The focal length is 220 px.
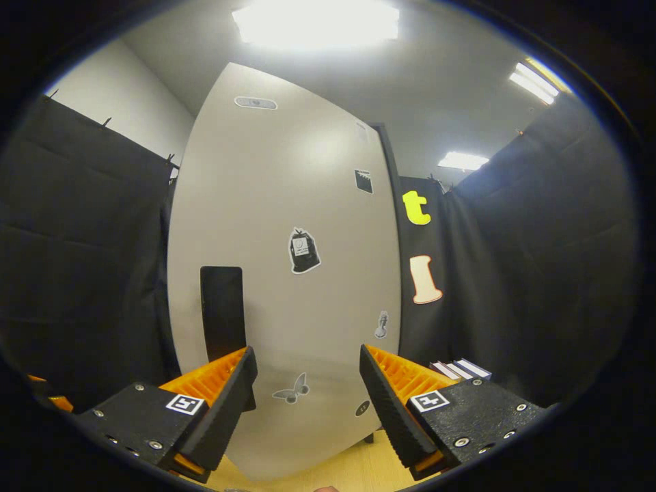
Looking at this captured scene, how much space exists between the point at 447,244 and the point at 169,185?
5.019ft

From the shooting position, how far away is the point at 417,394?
0.077 meters

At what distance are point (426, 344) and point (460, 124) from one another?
2.539m

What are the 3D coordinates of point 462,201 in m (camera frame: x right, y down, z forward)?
(0.834, -0.311, 1.141)

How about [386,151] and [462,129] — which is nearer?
[386,151]

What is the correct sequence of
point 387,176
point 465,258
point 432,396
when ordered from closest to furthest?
1. point 432,396
2. point 387,176
3. point 465,258

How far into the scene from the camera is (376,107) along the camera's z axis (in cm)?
180.5

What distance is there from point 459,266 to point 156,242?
147.4 centimetres

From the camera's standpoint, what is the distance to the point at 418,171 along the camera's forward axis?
9.959ft

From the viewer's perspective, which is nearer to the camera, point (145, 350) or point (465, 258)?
point (145, 350)

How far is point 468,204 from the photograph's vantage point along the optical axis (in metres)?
1.092

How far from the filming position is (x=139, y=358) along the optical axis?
18.20 inches

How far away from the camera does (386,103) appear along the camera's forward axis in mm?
1722

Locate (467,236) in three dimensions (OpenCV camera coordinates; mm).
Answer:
(795, -64, 1064)

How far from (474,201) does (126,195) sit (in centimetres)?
181.4

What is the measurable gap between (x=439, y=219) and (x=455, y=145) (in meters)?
1.915

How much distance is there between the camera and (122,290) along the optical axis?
54.7 centimetres

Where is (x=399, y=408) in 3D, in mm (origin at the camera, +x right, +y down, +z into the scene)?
(34, 80, 68)

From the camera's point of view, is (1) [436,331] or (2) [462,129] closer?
(1) [436,331]

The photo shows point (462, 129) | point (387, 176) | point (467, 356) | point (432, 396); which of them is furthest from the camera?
point (462, 129)

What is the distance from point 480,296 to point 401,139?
227.8 centimetres

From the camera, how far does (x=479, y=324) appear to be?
812mm

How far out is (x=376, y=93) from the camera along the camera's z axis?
1597 millimetres
